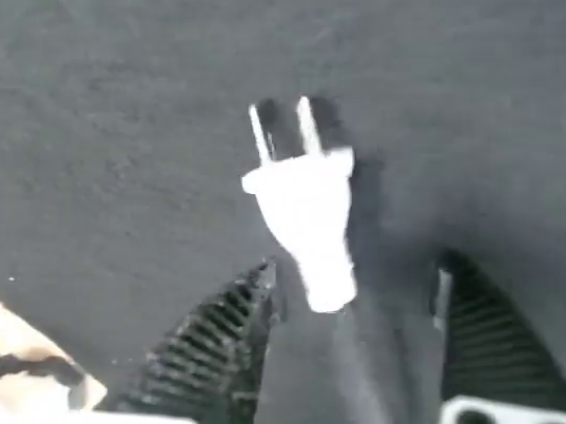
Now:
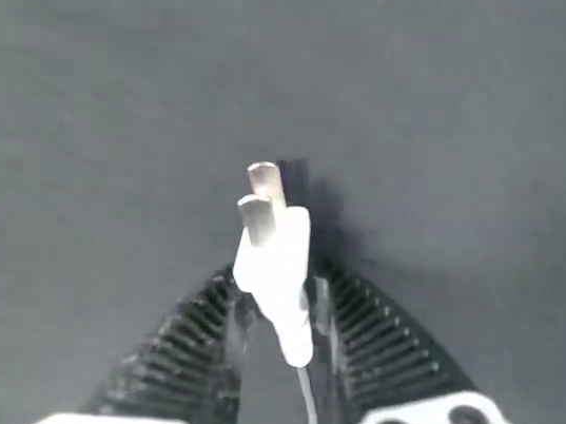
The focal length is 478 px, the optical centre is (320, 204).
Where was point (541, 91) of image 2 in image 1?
out of view
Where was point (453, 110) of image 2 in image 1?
out of view
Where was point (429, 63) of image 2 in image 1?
out of view
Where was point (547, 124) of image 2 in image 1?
out of view
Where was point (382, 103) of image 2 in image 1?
out of view
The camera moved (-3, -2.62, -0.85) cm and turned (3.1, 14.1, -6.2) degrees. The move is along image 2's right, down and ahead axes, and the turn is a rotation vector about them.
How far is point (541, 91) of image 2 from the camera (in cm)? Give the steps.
Match in image 1: out of view, so can't triangulate
Depth by eye ≈ 9.8 cm
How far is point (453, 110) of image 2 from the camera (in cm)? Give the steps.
Match in image 1: out of view, so can't triangulate
Depth by eye ≈ 10.1 cm
